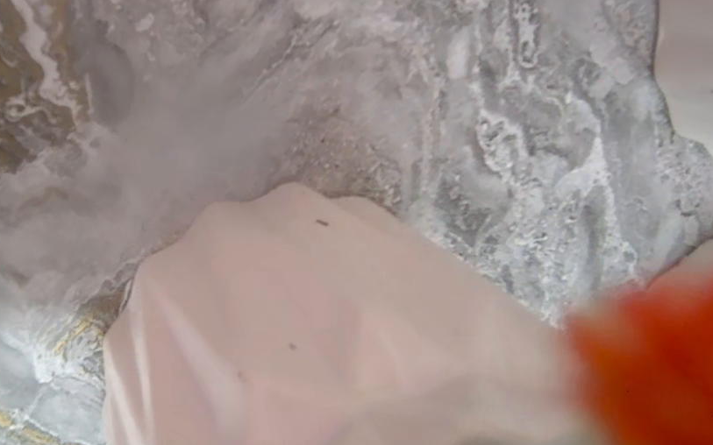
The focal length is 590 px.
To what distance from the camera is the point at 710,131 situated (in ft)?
0.61

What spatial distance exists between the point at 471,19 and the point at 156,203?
0.274 feet

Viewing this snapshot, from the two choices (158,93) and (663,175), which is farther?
(663,175)

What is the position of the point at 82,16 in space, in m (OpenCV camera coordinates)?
(-0.053, -0.038, 0.107)

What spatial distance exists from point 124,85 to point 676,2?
137mm

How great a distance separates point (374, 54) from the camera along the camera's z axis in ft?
0.47

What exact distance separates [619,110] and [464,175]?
0.159 ft

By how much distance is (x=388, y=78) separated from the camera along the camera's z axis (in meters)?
0.15

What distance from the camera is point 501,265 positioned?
0.19m

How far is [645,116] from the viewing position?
19.3cm

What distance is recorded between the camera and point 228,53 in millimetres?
124

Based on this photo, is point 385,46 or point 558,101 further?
point 558,101

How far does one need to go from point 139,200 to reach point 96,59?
0.03 metres

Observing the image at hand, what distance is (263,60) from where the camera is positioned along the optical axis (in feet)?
0.42

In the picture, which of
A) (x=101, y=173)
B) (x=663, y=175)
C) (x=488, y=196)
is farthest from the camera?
(x=663, y=175)

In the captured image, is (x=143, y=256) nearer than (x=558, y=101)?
Yes

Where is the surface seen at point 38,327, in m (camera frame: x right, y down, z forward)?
(-0.072, 0.022, 0.121)

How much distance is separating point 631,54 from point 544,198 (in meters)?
0.04

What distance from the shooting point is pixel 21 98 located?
0.10m

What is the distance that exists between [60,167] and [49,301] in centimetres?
3.0

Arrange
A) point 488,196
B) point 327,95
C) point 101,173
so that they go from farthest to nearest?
point 488,196 > point 327,95 > point 101,173

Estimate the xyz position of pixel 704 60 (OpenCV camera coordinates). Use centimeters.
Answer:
(7.9, -3.6, 17.4)

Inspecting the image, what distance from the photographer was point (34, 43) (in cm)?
10.3
